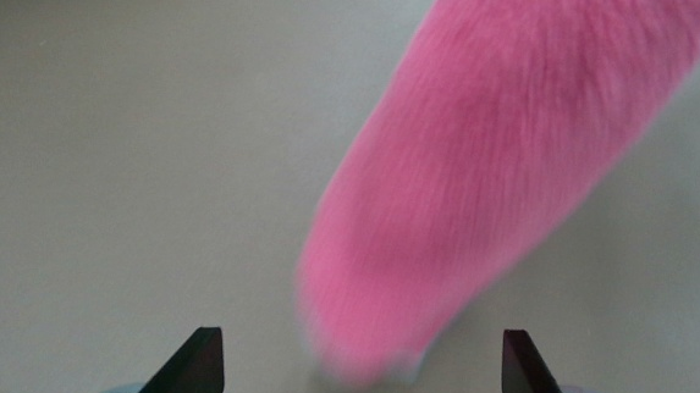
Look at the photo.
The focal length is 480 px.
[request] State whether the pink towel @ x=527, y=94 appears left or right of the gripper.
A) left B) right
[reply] B)
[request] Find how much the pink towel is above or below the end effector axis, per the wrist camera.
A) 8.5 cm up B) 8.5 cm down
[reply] A)
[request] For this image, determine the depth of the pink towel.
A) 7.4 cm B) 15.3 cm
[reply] B)
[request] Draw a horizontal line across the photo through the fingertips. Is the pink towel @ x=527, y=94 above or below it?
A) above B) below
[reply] A)
